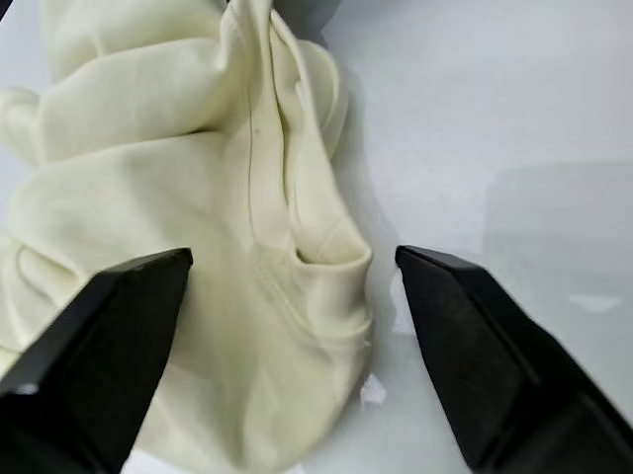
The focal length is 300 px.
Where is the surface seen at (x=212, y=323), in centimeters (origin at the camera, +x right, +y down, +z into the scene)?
(-3.2, 2.3, 9.5)

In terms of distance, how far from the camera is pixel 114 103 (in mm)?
101

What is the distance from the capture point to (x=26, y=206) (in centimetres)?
10.7

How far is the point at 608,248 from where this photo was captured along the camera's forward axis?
0.077 metres

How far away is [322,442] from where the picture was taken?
0.084 metres

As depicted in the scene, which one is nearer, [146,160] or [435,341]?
[435,341]

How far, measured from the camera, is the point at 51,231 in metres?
0.103

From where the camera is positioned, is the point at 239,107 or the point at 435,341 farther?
the point at 239,107

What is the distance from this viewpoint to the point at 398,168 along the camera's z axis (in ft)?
0.360

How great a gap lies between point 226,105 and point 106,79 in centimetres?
3.9

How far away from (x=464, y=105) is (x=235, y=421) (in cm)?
12.8

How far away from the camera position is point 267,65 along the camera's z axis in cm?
10.6

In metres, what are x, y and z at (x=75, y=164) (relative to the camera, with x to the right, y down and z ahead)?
(-0.083, -0.030, 0.104)

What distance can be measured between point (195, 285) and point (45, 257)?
0.189 feet

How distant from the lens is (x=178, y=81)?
0.331 ft

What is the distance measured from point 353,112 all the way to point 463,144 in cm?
4.8
